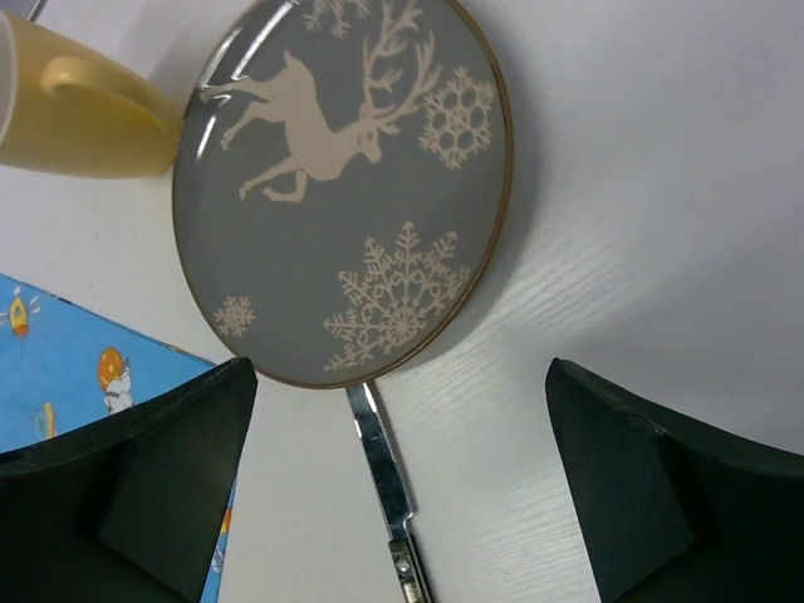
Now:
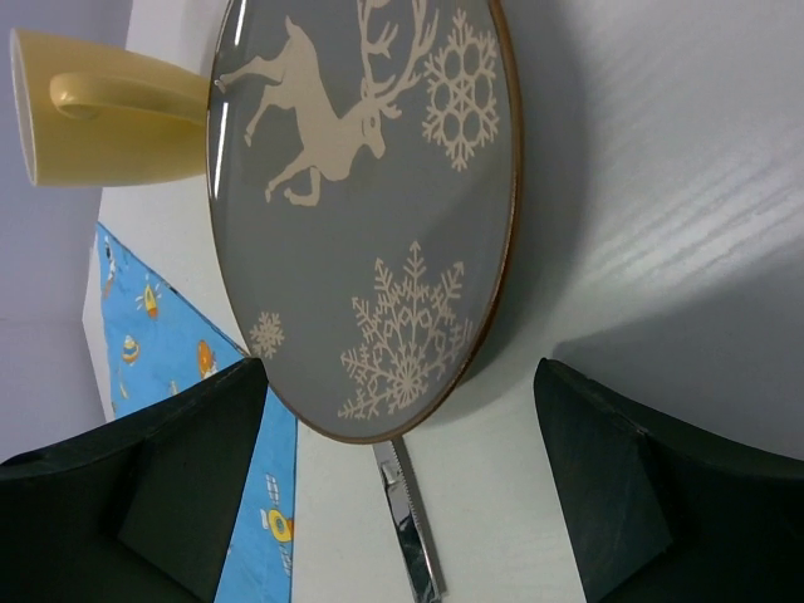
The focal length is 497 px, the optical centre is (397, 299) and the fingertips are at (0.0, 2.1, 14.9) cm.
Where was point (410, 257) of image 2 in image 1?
[403, 234]
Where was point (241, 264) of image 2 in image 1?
[205, 256]
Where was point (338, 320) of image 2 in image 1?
[321, 293]
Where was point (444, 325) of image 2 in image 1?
[438, 278]
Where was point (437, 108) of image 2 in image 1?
[434, 128]
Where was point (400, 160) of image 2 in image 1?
[395, 164]
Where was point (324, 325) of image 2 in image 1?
[305, 300]
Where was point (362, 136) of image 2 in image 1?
[357, 146]
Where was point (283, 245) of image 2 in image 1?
[257, 236]
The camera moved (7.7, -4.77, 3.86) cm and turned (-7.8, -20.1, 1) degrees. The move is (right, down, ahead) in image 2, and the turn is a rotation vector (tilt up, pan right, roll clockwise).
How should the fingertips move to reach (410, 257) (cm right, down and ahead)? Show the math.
Match in image 1: (403, 234)
Lens distortion: small
Corrected for the turn = (403, 234) rotated by (7.8, 20.1, -1) degrees = (587, 154)
Shift in x = 587 - 410 = 177 px
Pixels from centre = 587 - 397 = 190 px
Depth = (focal length * move right - pixels from centre * move ahead) / shift = (497 * 7.7 - 190 * 3.86) / 177 = (3826.9 - 733.4) / 177 = 3093.5 / 177 = 17.5 cm
Right of the camera = (x - centre x) * depth / focal length = (410 - 397) * 17.5 / 497 = 0.5 cm
Down from the camera = (y - centre y) * depth / focal length = (257 - 299) * 17.5 / 497 = -1.5 cm
From the fingertips = (right, down, depth) - fingertips = (0.5, -1.5, 17.5) - (0.0, 2.1, 14.9) = (0.5, -3.6, 2.6) cm
Between the fingers? no
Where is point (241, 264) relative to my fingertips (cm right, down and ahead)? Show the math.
Match in image 1: (205, 256)
Lens distortion: small
Corrected for the turn = (205, 256) rotated by (7.8, 20.1, -1) degrees = (385, 193)
Shift in x = 385 - 241 = 144 px
Pixels from centre = 385 - 397 = -12 px
Depth = (focal length * move right - pixels from centre * move ahead) / shift = (497 * 7.7 - (-12) * 3.86) / 144 = (3826.9 - (-46.32)) / 144 = 3873.22 / 144 = 26.9 cm
Right of the camera = (x - centre x) * depth / focal length = (241 - 397) * 26.9 / 497 = -8.4 cm
Down from the camera = (y - centre y) * depth / focal length = (264 - 299) * 26.9 / 497 = -1.9 cm
From the fingertips = (right, down, depth) - fingertips = (-8.4, -1.9, 26.9) - (0.0, 2.1, 14.9) = (-8.4, -4.0, 12.0) cm
Between the fingers? no
